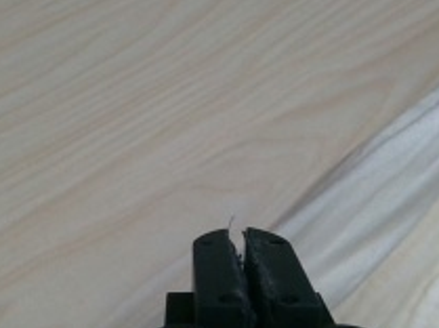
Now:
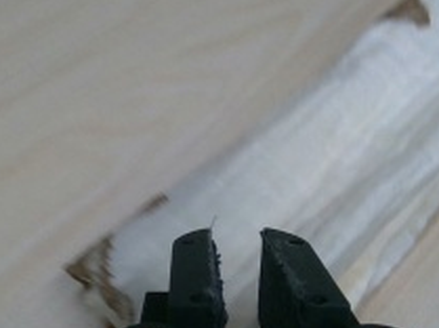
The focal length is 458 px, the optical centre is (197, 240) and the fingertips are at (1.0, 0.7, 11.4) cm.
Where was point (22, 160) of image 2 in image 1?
[138, 212]
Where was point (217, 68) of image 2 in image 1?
[314, 131]
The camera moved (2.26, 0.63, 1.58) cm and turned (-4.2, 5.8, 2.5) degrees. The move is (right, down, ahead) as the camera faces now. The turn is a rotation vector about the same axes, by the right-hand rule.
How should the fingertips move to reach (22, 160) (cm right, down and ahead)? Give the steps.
In image 1: (138, 212)
Lens distortion: small
Corrected for the turn = (138, 212) rotated by (4.2, -5.8, -2.5) degrees = (88, 181)
Disparity in x = 88 − 22 = 66 px
Pixels from centre = 88 − 197 = -109 px
Depth = (focal length × move right − pixels from centre × move ahead) ÷ disparity = (458 × 2.26 − (-109) × 1.58) ÷ 66 = (1035.08 − (-172.22)) ÷ 66 = 1207.3 ÷ 66 = 18.3 cm
Right of the camera = (x − centre x) × depth ÷ focal length = (22 − 197) × 18.3 ÷ 458 = -7.0 cm
Down from the camera = (y − centre y) × depth ÷ focal length = (160 − 240) × 18.3 ÷ 458 = -3.2 cm
From the fingertips = (right, down, depth) − fingertips = (-7.0, -3.2, 18.3) − (1.0, 0.7, 11.4) = (-8.0, -3.9, 6.9) cm
Between the fingers? no
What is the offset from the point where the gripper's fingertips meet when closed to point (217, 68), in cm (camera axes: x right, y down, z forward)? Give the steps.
In image 1: (314, 131)
Lens distortion: small
Corrected for the turn = (314, 131) rotated by (4.2, -5.8, -2.5) degrees = (262, 93)
Disparity in x = 262 − 217 = 45 px
Pixels from centre = 262 − 197 = 65 px
Depth = (focal length × move right − pixels from centre × move ahead) ÷ disparity = (458 × 2.26 − 65 × 1.58) ÷ 45 = (1035.08 − 102.7) ÷ 45 = 932.38 ÷ 45 = 20.7 cm
Right of the camera = (x − centre x) × depth ÷ focal length = (217 − 197) × 20.7 ÷ 458 = 0.9 cm
Down from the camera = (y − centre y) × depth ÷ focal length = (68 − 240) × 20.7 ÷ 458 = -7.8 cm
From the fingertips = (right, down, depth) − fingertips = (0.9, -7.8, 20.7) − (1.0, 0.7, 11.4) = (-0.1, -8.5, 9.3) cm
Between the fingers? no
